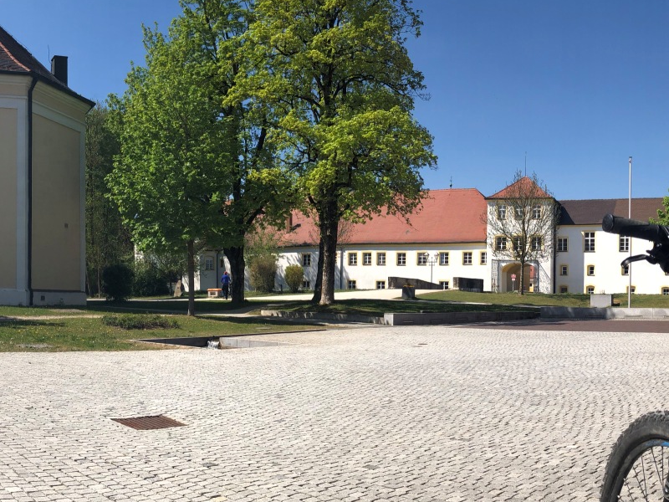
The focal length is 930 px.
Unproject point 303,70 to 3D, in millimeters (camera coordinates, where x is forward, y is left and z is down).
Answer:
(33049, 1100, -6406)

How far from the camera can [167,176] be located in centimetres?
2906

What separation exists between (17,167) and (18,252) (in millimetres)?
3186

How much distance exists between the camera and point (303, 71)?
109ft

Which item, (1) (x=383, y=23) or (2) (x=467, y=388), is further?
(1) (x=383, y=23)

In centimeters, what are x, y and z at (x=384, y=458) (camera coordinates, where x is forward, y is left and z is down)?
(673, -36, 151)

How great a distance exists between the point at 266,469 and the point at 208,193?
24.2 m

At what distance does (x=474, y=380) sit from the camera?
1207cm

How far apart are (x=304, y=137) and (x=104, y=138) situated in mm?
19302

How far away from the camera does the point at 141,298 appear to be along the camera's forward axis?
4837 centimetres

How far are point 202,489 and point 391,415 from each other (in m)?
3.42

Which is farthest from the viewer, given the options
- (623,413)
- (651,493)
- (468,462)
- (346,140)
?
(346,140)

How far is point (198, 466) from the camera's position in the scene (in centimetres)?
650

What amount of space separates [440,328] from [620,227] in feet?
78.2

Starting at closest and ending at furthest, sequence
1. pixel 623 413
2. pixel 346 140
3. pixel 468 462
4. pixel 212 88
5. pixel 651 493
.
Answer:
pixel 651 493
pixel 468 462
pixel 623 413
pixel 346 140
pixel 212 88

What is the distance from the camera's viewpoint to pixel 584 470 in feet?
20.3

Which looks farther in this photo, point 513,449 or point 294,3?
point 294,3

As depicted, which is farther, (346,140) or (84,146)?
(84,146)

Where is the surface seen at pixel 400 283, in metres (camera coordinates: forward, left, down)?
(64.58, -4.60, 2.24)

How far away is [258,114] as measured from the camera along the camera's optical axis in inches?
1351

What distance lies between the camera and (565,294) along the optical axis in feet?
187

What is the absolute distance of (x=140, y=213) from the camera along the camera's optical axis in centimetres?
3046

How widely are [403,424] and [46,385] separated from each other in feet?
16.6
